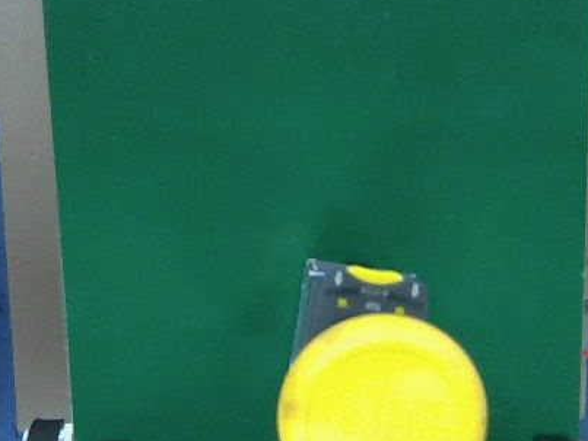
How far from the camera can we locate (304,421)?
5.85 inches

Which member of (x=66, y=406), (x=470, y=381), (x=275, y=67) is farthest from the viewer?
(x=66, y=406)

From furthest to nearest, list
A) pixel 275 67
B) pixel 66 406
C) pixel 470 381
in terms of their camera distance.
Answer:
pixel 66 406, pixel 275 67, pixel 470 381

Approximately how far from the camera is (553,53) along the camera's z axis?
0.615 feet

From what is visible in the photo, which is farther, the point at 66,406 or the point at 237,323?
the point at 66,406

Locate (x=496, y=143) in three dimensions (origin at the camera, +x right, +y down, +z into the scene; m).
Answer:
(0.057, -0.021, 0.191)

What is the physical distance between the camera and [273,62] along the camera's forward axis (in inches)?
7.29

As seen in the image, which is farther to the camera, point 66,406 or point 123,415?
point 66,406

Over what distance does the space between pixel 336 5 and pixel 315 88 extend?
0.075ft

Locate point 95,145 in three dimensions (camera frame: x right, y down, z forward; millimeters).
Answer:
(-55, -21, 185)

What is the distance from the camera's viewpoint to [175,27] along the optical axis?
182mm

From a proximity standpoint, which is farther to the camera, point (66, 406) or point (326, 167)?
point (66, 406)

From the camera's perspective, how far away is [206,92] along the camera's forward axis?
0.185 m

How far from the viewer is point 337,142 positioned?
7.44 inches

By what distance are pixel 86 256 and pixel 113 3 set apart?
7.0cm

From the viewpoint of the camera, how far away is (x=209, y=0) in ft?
0.597

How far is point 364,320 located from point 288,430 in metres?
0.030

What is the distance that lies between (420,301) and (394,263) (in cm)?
1.4

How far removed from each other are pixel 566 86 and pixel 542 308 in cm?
6.3

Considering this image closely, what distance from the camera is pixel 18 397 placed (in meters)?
0.270

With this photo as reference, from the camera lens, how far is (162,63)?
183 millimetres

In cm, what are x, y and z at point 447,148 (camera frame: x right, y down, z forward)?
(4.3, -2.0, 19.0)

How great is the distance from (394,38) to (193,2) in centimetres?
5.6
